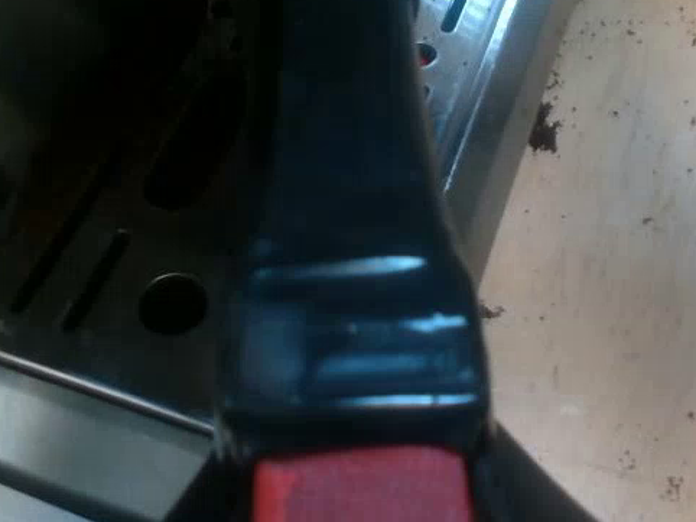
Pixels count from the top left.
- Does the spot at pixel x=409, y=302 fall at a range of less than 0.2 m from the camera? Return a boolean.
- True
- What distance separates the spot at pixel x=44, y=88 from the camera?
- 0.253 m
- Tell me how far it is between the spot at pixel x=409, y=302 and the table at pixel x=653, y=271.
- 0.241 m
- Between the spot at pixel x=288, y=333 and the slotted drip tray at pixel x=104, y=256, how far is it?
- 0.169 m
